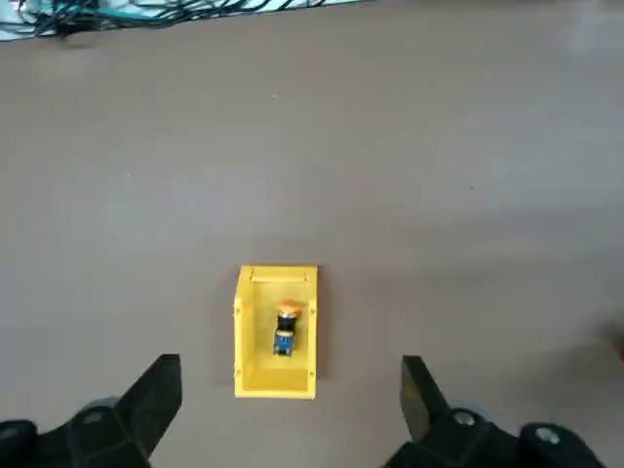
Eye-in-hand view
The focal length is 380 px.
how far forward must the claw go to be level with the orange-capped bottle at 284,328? Roughly 39.6 cm ahead of the tips.
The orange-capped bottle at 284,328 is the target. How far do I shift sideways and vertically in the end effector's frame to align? Shift 4.3 cm left and 13.3 cm down.
